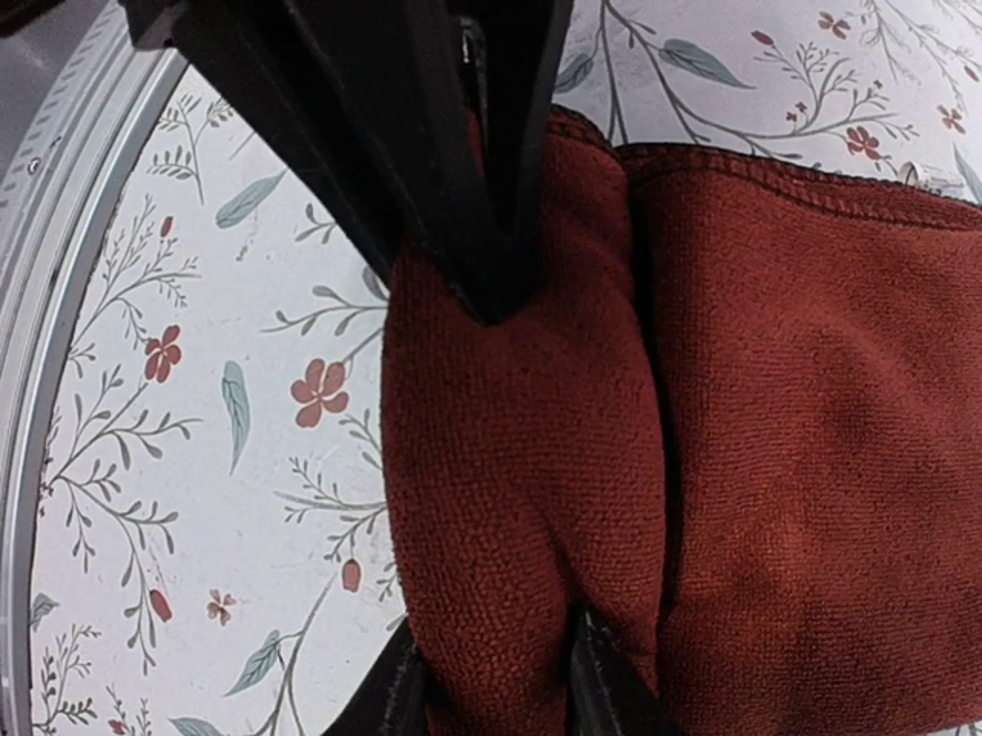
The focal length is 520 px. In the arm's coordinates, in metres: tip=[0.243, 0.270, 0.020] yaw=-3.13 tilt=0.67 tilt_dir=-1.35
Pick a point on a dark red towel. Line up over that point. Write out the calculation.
Dark red towel: pixel (809, 305)
Where the gripper would land: (500, 632)
Error right in the image: about 0.072 m
Error up in the image: about 0.064 m
Image right, in the arm's axes = (cos(yaw), sin(yaw)) = (cos(-3.13), sin(-3.13)) = (-1.000, -0.012)
Image up, in the arm's axes = (-sin(yaw), cos(yaw)) = (0.012, -1.000)
Move = error right * image right + error up * image up = 0.072 * (-1.000, -0.012) + 0.064 * (0.012, -1.000) = (-0.071, -0.065) m
New position = tip + move = (0.243, 0.270) + (-0.071, -0.065) = (0.172, 0.205) m
Length of the move = sqrt((-0.071)^2 + (-0.065)^2) = 0.096 m
Lined up before the move (within 0.02 m)? 0.096 >= 0.02, so no
